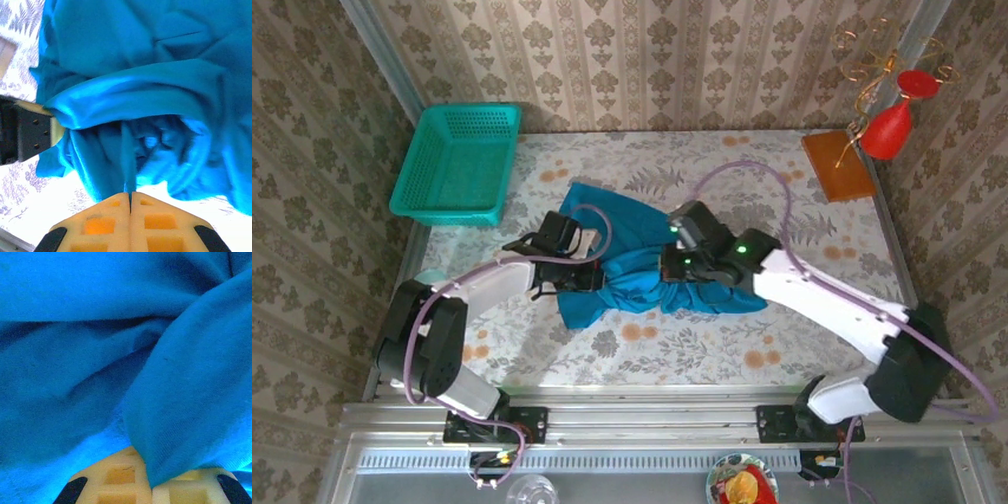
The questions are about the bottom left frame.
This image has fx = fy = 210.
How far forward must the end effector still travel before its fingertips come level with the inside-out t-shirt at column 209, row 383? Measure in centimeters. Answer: Approx. 0.5 cm
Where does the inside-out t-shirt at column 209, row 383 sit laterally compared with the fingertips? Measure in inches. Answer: Right: 0.9 in
